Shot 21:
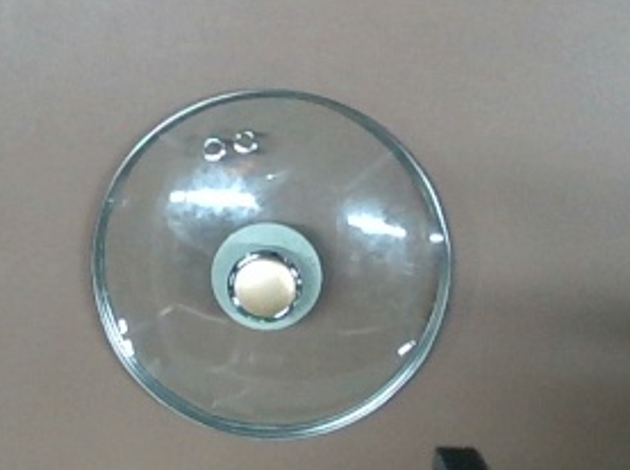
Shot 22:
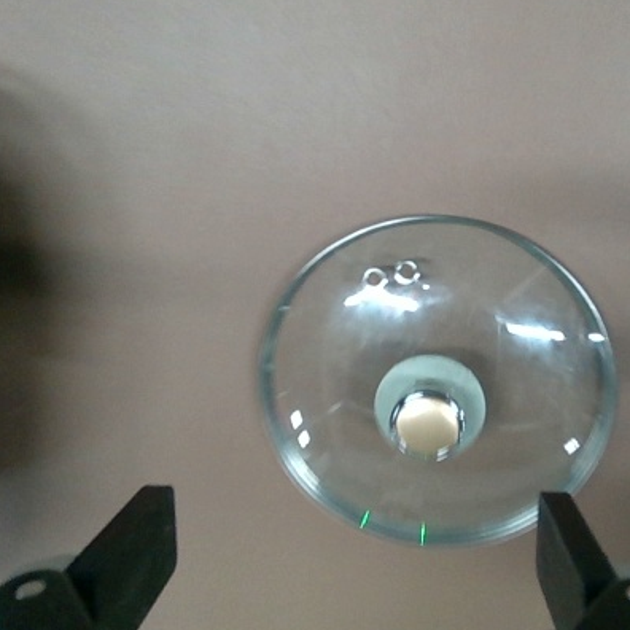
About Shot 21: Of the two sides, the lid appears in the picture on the left.
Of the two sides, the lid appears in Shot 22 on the right.
